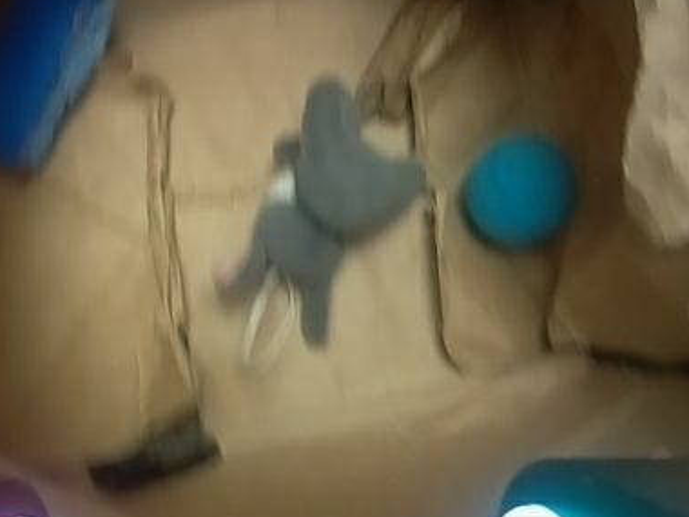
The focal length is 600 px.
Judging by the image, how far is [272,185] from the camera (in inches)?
9.43

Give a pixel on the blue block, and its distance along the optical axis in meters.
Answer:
[33, 64], 0.193 meters

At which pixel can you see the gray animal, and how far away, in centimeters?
[325, 209], 20.7 centimeters

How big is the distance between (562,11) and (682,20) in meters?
0.100

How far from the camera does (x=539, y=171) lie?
22.9 centimetres

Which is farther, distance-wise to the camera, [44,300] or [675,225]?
[44,300]

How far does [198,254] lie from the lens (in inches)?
9.08

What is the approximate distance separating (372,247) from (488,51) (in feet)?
0.301

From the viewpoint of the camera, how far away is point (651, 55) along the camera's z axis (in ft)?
0.489

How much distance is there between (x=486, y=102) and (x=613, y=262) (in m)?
0.089

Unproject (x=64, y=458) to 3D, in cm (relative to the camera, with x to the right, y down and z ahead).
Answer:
(-10.6, 7.6, 21.0)

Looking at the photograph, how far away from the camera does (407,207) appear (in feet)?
0.747

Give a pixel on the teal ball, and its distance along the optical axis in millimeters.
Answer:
(519, 189), 229 millimeters

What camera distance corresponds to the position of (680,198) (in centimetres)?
15.4

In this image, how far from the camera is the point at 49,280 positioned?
217 mm

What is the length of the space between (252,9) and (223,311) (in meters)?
0.120

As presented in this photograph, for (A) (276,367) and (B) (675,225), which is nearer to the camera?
(B) (675,225)

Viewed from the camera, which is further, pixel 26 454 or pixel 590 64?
pixel 590 64

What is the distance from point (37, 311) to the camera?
0.704 ft

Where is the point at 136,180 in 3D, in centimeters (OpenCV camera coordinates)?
(-8.0, -3.1, 22.7)
